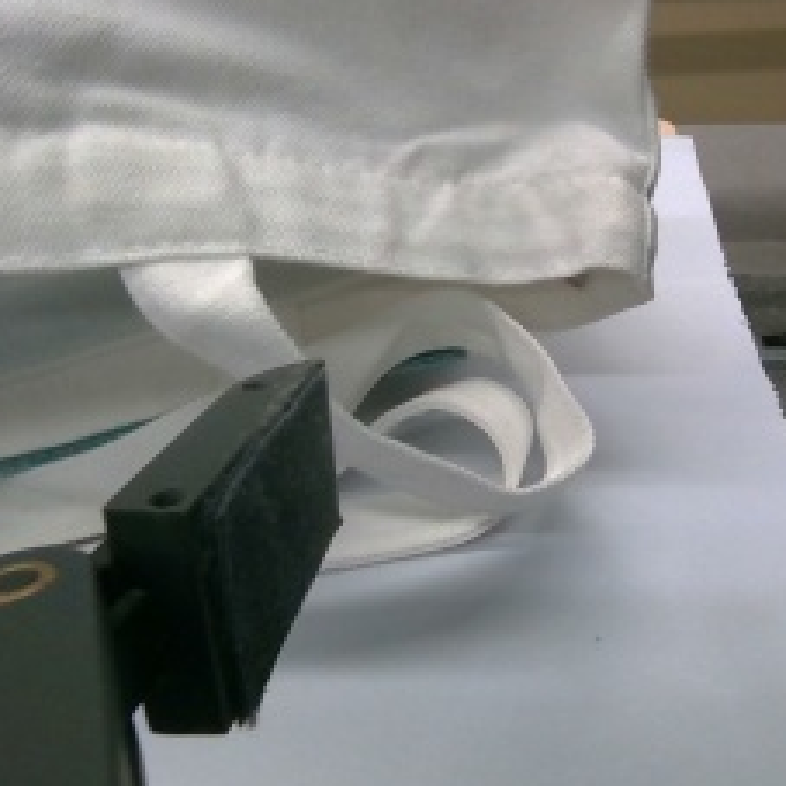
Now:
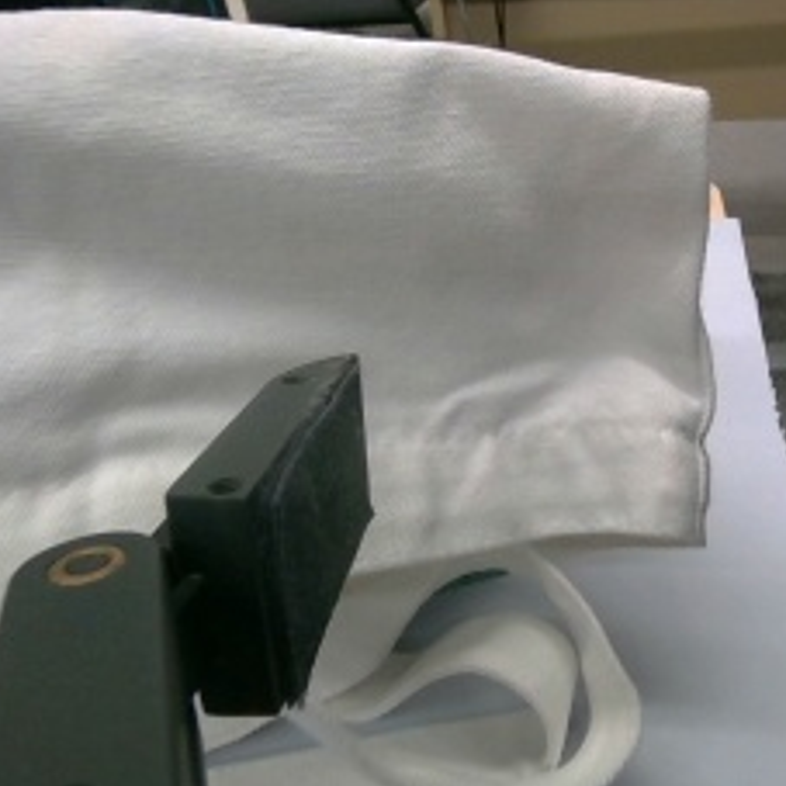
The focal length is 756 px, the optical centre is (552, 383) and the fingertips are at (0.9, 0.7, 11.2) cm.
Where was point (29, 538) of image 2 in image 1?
[9, 174]
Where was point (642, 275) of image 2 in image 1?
[592, 38]
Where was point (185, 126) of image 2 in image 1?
out of view
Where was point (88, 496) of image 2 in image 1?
[65, 146]
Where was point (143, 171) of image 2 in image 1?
out of view
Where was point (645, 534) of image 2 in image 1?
[597, 266]
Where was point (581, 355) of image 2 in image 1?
[537, 121]
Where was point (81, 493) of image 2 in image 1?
[58, 143]
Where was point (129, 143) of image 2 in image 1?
out of view
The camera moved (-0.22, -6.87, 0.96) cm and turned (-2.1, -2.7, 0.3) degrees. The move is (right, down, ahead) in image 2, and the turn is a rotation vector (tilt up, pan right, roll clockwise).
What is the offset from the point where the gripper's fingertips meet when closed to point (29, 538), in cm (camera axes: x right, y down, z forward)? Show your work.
Match in image 1: (9, 174)
Lens distortion: small
Corrected for the turn = (9, 174) rotated by (2.1, 2.7, -0.3) degrees = (55, 154)
Disparity in y = 154 - 538 = -384 px
Pixels from centre = 154 - 383 = -229 px
Depth = (focal length × move down - pixels from centre × move ahead) / disparity = (756 × (-6.87) - (-229) × 0.96) / (-384) = (-5193.72 - (-219.84)) / (-384) = -4973.88 / (-384) = 13.0 cm
Right of the camera = (x - centre x) × depth / focal length = (29 - 552) × 13.0 / 756 = -9.0 cm
Down from the camera = (y - centre y) × depth / focal length = (538 - 383) × 13.0 / 756 = 2.7 cm
From the fingertips = (right, down, depth) - fingertips = (-9.0, 2.7, 13.0) - (0.9, 0.7, 11.2) = (-9.9, 2.0, 1.8) cm
Is that point where the fingertips would close? no
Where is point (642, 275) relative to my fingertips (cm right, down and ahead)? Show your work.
Match in image 1: (592, 38)
Lens distortion: small
Corrected for the turn = (592, 38) rotated by (2.1, 2.7, -0.3) degrees = (627, 2)
Disparity in y = 2 - 275 = -273 px
Pixels from centre = 2 - 383 = -381 px
Depth = (focal length × move down - pixels from centre × move ahead) / disparity = (756 × (-6.87) - (-381) × 0.96) / (-273) = (-5193.72 - (-365.76)) / (-273) = -4827.96 / (-273) = 17.7 cm
Right of the camera = (x - centre x) × depth / focal length = (642 - 552) × 17.7 / 756 = 2.1 cm
Down from the camera = (y - centre y) × depth / focal length = (275 - 383) × 17.7 / 756 = -2.5 cm
From the fingertips = (right, down, depth) - fingertips = (2.1, -2.5, 17.7) - (0.9, 0.7, 11.2) = (1.2, -3.2, 6.5) cm
Is that point where the fingertips would close? no
